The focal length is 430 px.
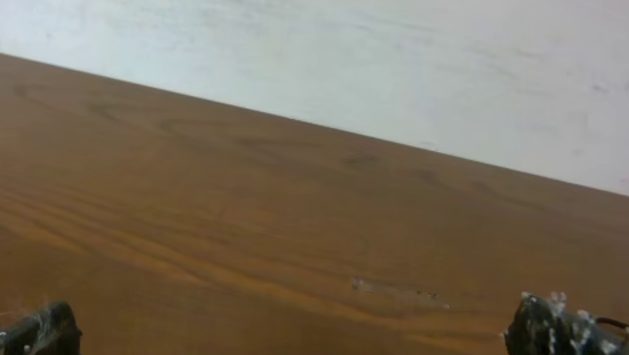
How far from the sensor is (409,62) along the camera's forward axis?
55.3 cm

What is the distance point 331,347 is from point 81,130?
14.48 inches

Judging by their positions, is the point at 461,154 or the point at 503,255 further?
the point at 461,154

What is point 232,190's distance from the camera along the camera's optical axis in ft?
1.43

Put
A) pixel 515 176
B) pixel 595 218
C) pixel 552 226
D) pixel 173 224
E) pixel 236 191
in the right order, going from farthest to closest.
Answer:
pixel 515 176 → pixel 595 218 → pixel 552 226 → pixel 236 191 → pixel 173 224

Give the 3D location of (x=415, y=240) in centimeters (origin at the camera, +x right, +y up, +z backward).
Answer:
(9.6, -6.1, -42.4)

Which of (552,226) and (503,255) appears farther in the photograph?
(552,226)

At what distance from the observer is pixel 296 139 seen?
561mm

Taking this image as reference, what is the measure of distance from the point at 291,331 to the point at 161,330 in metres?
0.09

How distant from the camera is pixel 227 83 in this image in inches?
23.17

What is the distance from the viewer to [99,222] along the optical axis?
1.155ft

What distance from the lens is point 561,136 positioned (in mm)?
584

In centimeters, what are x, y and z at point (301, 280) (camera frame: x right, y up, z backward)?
(-1.1, -8.3, -34.7)

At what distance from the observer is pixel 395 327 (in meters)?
0.33

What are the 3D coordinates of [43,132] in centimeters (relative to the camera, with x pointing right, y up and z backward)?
(-29.5, 4.9, -45.0)

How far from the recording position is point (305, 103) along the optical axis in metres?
0.59

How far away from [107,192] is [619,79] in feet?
1.95

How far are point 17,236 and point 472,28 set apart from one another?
1.700 ft

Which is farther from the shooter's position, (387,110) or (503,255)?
(387,110)

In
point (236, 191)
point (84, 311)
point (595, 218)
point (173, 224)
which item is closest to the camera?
point (84, 311)

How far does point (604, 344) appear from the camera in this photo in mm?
71

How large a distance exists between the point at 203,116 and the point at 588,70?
1.568 feet

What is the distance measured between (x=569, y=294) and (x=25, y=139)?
554 mm
